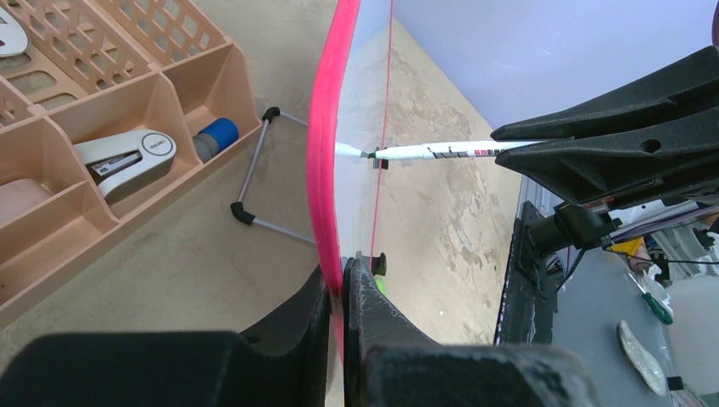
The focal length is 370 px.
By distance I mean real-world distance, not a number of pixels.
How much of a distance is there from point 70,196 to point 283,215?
0.603 feet

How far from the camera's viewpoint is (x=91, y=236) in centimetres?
25.8

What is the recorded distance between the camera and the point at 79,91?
30.2 cm

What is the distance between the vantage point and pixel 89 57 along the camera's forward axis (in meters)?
0.285

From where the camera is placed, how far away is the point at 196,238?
31.1cm

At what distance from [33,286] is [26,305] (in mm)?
24

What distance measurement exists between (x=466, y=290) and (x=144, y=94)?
44.0cm

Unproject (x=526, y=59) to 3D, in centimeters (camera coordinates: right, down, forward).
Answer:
(34.5, -31.4, 77.0)

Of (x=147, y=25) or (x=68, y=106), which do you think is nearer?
(x=68, y=106)

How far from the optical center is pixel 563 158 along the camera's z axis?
0.223m

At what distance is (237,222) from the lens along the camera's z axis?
0.342m

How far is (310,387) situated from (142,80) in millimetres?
263

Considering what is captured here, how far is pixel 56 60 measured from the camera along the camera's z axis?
11.66 inches

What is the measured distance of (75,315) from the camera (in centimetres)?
23.9

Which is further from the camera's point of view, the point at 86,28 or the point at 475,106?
the point at 475,106

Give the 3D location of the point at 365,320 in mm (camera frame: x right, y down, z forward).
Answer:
(0, 26, 85)

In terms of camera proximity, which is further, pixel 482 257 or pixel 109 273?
pixel 482 257

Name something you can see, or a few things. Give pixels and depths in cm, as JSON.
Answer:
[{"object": "marker", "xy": [441, 152], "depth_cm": 22.4}, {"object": "stapler", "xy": [123, 155], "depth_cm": 25.4}]
